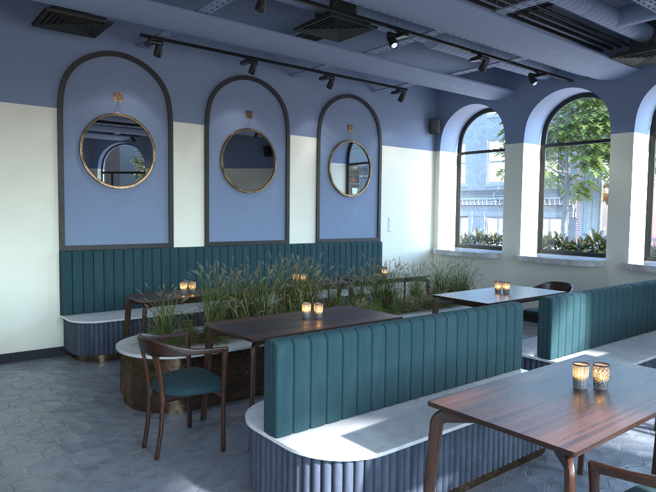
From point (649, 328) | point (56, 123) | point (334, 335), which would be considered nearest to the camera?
point (334, 335)

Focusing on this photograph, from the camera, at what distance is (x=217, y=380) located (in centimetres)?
380

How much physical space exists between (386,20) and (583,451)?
5.08 m

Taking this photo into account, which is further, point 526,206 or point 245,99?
point 526,206

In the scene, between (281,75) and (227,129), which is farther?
(281,75)

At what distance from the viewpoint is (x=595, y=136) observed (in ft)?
26.9

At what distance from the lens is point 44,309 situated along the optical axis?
610cm

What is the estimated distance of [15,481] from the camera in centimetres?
335

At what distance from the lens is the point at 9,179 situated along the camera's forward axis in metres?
5.83

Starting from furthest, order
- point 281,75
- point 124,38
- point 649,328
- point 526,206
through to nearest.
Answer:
point 526,206, point 281,75, point 124,38, point 649,328

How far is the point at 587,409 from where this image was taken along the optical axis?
2.49 metres

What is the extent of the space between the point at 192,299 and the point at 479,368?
10.1ft

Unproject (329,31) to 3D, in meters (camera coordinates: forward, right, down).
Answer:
(5.81, 0.02, -2.20)

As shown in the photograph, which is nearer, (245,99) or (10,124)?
(10,124)

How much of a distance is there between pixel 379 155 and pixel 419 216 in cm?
138

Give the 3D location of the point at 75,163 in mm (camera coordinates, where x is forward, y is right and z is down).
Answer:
(6216, -2765, -901)

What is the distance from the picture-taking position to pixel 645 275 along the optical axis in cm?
724

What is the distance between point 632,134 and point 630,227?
1.20m

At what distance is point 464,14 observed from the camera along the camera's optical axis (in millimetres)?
5167

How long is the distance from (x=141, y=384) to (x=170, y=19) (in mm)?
3338

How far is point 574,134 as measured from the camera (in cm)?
843

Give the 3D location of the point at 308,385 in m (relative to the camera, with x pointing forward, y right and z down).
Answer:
(2.99, -0.10, 0.74)

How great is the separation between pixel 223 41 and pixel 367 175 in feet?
11.7
